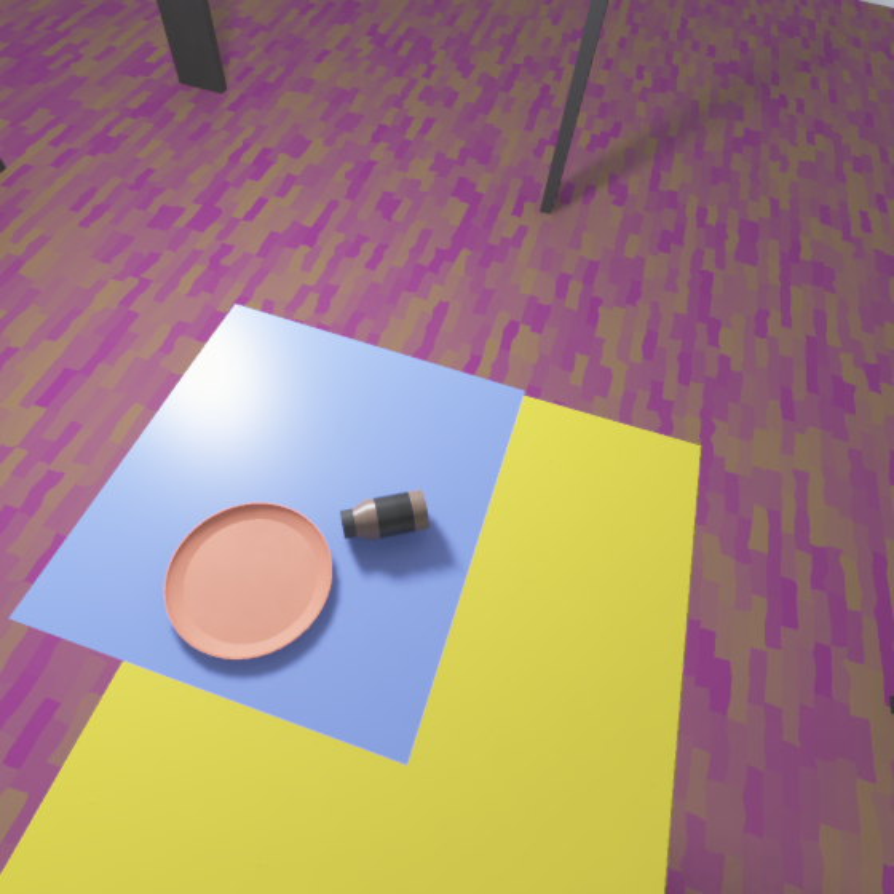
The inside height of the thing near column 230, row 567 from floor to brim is 0.3 inches.
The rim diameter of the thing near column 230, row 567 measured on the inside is 6.3 inches.
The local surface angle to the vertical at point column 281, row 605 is 90 deg.
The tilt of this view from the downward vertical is 32 deg.
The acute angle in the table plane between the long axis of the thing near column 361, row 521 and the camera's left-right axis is 14 deg.
